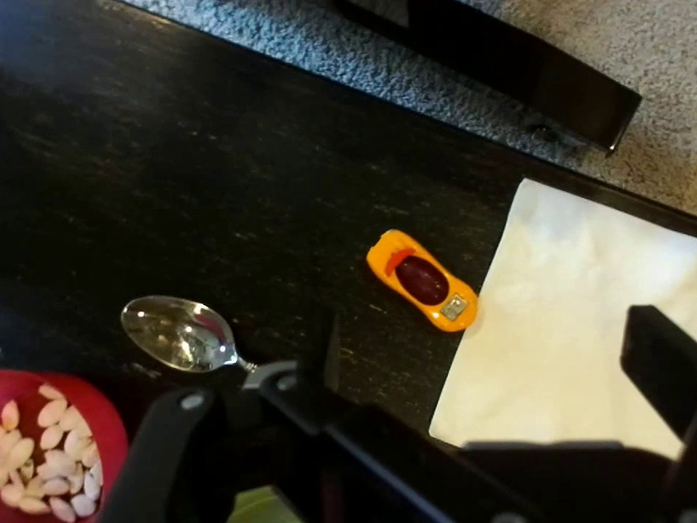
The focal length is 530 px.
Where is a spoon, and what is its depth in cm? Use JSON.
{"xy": [173, 327], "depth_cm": 31.8}
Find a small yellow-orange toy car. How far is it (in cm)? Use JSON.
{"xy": [406, 267], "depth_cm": 30.6}
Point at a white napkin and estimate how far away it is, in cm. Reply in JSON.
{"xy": [539, 387], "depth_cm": 31.9}
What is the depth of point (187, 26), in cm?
33.3
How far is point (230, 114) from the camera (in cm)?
33.0
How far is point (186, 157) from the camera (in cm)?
33.3
